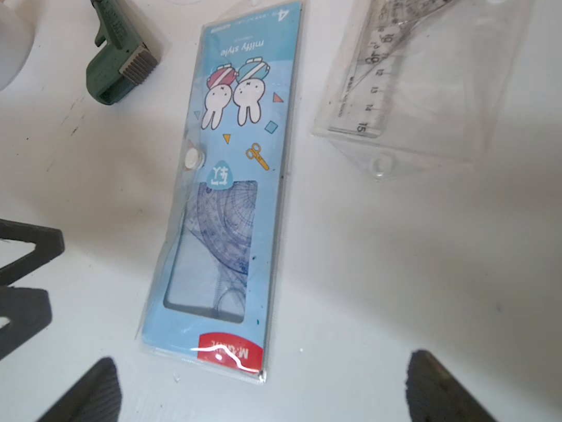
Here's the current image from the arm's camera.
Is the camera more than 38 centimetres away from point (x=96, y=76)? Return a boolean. False
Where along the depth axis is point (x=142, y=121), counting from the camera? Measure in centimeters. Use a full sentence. The distance between the camera and point (x=142, y=121) comes out to 26.3 centimetres.
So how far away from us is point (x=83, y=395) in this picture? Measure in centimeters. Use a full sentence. Along the camera's viewing axis, point (x=83, y=395) is 8.0 centimetres out.
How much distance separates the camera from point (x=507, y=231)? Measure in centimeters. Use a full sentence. The range from the camera to point (x=507, y=231) is 15.3 centimetres.
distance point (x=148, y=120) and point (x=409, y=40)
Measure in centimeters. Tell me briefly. Straight-line distance, point (x=148, y=120) to point (x=409, y=40): 18.8 centimetres.
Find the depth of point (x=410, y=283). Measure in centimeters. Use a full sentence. Along the camera's viewing axis, point (x=410, y=283) is 16.4 centimetres out.
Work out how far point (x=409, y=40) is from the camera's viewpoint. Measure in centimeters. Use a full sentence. From the viewpoint of this photo, point (x=409, y=40) is 18.7 centimetres away.
